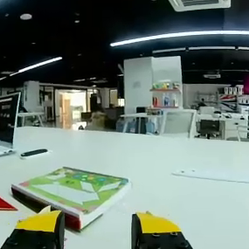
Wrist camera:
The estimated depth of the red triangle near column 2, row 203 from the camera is 0.297 m.
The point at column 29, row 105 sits 4.824 m from the camera.
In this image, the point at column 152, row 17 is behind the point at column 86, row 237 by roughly 2.865 m.
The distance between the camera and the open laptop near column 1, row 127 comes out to 0.770 m.
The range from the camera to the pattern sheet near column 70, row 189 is 0.357 m.
